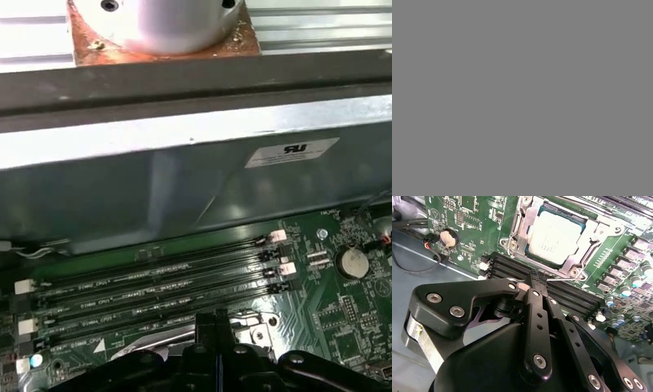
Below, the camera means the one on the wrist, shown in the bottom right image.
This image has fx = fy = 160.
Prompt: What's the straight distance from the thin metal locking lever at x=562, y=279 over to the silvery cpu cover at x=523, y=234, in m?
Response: 0.068 m

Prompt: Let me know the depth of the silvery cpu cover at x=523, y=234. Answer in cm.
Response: 15.7 cm

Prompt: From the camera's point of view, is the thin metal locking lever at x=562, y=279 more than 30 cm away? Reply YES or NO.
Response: NO

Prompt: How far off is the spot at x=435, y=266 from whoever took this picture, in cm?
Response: 20.7 cm

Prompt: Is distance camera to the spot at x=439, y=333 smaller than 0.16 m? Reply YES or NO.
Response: YES

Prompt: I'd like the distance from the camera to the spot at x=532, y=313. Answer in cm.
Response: 9.0 cm

